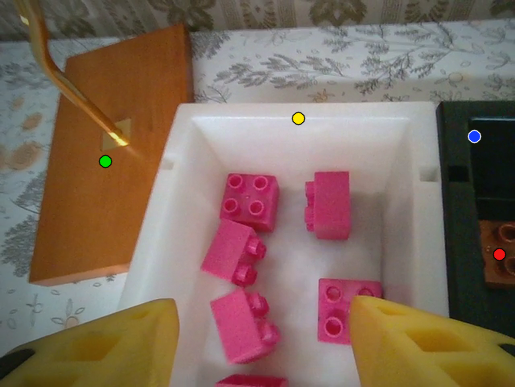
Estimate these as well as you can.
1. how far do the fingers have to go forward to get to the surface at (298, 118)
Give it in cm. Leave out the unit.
7.6
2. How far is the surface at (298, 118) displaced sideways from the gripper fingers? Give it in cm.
1.7 right
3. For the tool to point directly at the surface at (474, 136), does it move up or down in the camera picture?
up
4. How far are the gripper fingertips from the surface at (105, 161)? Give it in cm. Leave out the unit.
19.5
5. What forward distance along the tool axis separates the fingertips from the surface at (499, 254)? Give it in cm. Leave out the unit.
5.6
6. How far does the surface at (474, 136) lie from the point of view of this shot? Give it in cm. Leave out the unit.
13.2
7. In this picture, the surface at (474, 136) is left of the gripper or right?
right
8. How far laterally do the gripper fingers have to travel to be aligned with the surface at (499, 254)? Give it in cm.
11.7 right
